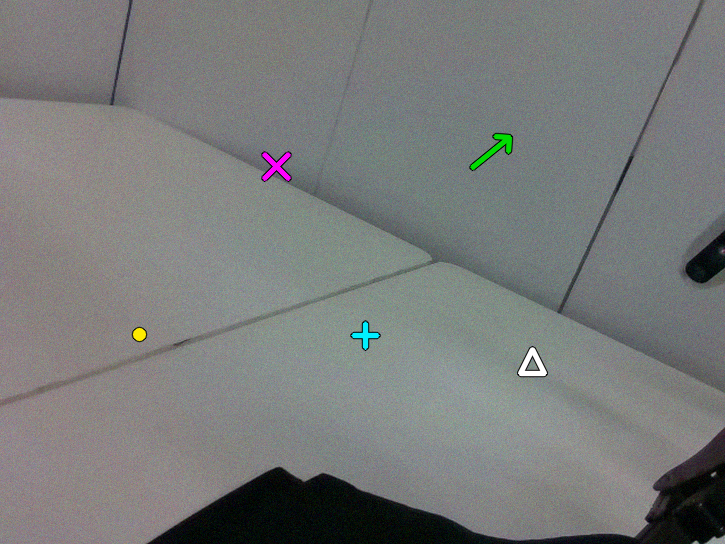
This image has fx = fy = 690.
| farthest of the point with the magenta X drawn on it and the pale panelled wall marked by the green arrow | The point with the magenta X drawn on it |
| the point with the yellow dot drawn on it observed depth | 48.5 centimetres |
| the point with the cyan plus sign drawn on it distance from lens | 60.1 centimetres |
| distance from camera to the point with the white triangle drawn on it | 66.3 centimetres |
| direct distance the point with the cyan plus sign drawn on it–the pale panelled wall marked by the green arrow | 36.9 centimetres |
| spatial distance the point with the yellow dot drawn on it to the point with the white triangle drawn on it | 36.9 centimetres |
